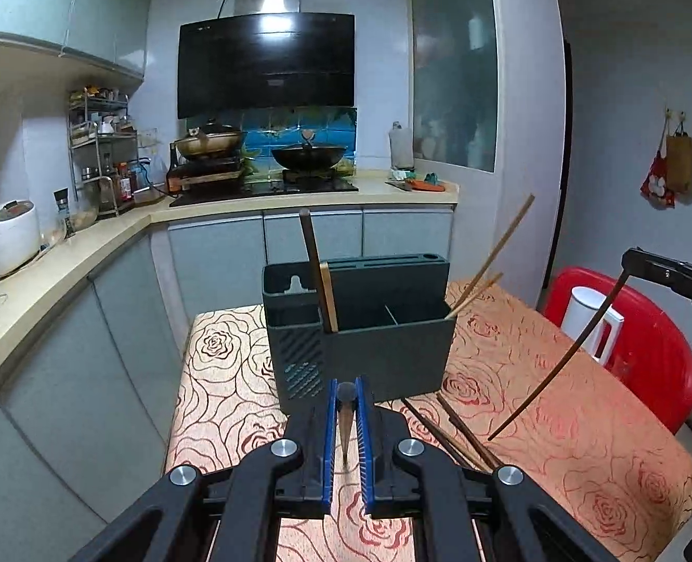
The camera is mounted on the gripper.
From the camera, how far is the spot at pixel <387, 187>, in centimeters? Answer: Roughly 134.2cm.
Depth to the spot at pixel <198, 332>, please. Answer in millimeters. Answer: About 515mm from the camera.
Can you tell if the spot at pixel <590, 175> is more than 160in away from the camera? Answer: No.
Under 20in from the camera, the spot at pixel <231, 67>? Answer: No.
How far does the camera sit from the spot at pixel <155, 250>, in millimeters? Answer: Its depth is about 1067mm.
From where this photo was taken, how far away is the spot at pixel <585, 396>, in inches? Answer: Around 14.0in.
